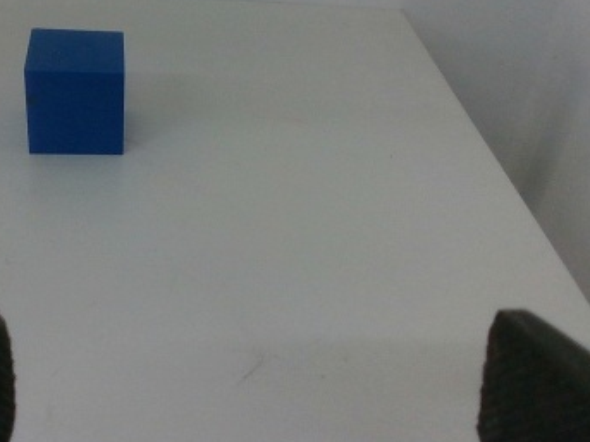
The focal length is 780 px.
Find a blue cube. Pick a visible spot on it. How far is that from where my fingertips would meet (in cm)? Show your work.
Where the fingertips would meet: at (248, 367), depth: about 11.9 cm
Blue cube: at (76, 57), depth: about 42.1 cm
Ahead = object depth - fingertip depth = 42.1 - 11.9 = 30.2 cm
Right of the fingertips: about -7.4 cm
Down from the fingertips: about -8.6 cm
Distance = sqrt(ahead^2 + right^2 + down^2) = sqrt(30.2^2 + (-7.4)^2 + (-8.6)^2) = 32.3 cm
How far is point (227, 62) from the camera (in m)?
0.555
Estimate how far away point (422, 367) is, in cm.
31.6
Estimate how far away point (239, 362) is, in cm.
30.9
